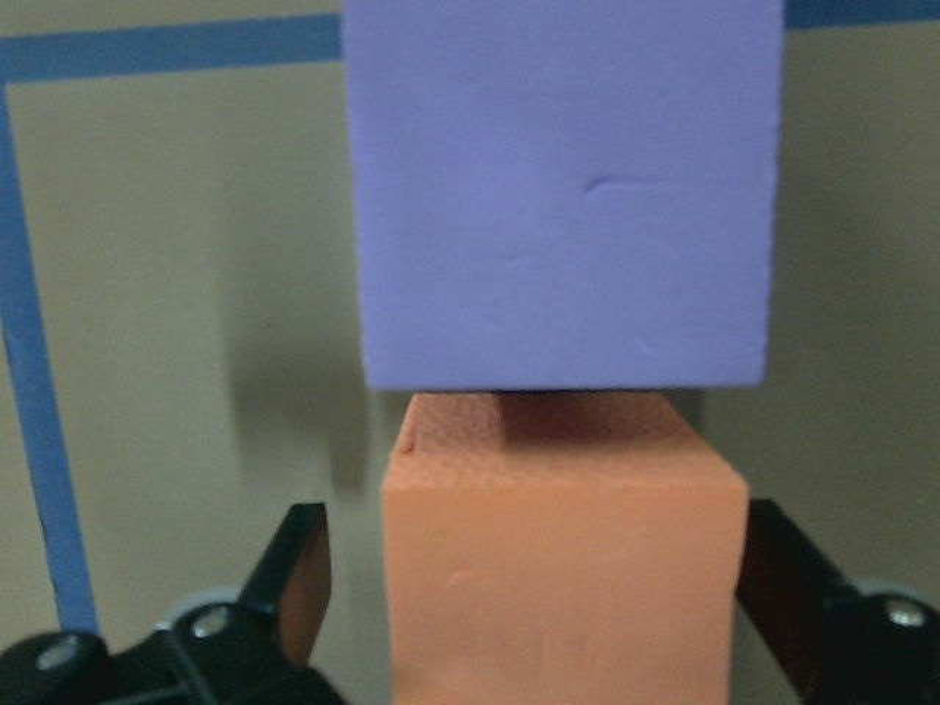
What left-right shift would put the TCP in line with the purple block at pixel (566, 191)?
right: 0.2 cm

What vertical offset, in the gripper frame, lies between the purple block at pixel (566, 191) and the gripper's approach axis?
up: 7.3 cm

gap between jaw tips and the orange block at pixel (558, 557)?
4.9 cm

